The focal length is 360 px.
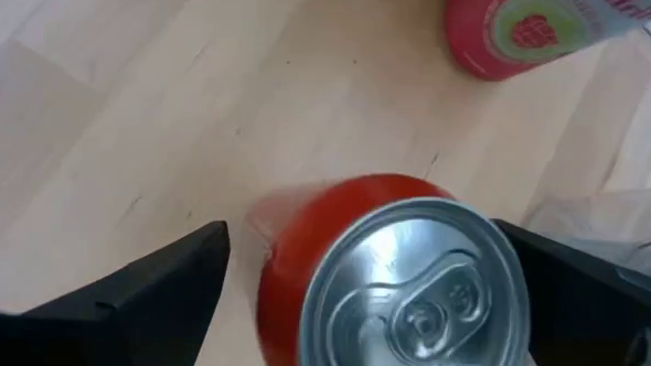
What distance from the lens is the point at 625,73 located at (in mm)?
260

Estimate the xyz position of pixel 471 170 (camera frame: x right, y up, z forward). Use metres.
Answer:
(0.091, 0.008, 0.223)

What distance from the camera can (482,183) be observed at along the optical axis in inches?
8.84

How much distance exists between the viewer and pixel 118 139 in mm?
171

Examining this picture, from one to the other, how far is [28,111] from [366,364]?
0.183 m

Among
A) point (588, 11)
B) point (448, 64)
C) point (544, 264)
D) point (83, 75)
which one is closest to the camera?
point (544, 264)

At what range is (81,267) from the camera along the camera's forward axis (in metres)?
0.165

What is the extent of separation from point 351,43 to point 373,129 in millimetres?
51

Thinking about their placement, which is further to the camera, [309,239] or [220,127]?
[220,127]

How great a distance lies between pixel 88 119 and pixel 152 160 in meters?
0.034

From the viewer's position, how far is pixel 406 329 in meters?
0.075

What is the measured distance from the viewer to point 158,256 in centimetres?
8.1

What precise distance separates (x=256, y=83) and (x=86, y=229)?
10.9 cm

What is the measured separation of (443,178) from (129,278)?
0.185m

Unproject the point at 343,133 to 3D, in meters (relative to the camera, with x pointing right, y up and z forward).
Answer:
(0.010, 0.028, 0.201)

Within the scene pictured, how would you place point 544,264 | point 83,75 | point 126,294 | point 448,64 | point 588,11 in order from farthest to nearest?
1. point 448,64
2. point 83,75
3. point 588,11
4. point 544,264
5. point 126,294

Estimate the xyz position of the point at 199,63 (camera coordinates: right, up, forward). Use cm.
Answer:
(-6.5, 6.1, 18.2)

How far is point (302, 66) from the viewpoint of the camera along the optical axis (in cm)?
19.7

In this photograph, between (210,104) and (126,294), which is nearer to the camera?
(126,294)

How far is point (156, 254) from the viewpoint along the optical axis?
8.3cm

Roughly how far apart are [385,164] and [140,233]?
0.438 feet

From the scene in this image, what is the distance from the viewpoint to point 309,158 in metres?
0.196

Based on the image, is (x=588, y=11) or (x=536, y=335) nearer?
(x=536, y=335)
